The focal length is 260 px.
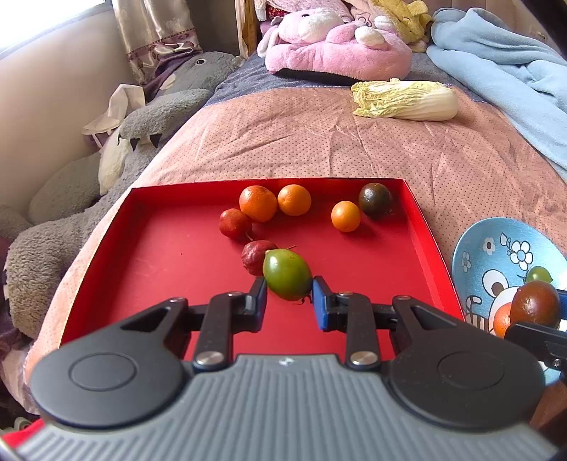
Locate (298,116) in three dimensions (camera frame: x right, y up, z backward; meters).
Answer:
(0.019, 0.180, -0.444)

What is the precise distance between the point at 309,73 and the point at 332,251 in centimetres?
45.6

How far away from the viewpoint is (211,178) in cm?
33.8

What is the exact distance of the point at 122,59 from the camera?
102.3 centimetres

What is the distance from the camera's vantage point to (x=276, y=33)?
0.582 meters

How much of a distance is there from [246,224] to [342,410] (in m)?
0.220

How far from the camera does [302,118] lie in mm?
438

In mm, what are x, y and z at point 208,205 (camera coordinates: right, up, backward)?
(-92, 15, -299)

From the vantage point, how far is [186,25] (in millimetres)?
1046

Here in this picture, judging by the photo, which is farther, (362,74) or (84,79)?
(84,79)

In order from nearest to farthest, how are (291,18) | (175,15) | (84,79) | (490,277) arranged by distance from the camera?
1. (490,277)
2. (291,18)
3. (84,79)
4. (175,15)

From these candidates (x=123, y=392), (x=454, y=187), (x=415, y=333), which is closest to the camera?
(x=123, y=392)

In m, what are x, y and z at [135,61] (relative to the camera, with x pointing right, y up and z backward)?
(-0.830, 0.858, -1.073)

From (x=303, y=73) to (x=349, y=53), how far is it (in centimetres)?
12.0

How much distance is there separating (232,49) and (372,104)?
5.374 ft

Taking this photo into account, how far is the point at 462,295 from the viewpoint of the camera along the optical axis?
0.662 feet

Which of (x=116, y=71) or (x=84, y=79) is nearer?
(x=84, y=79)

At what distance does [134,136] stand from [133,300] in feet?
2.196

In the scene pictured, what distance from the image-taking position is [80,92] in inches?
32.83

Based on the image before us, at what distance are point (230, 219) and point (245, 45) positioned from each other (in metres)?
1.280

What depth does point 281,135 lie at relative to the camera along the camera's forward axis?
1.305ft

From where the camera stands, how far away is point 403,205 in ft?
0.925
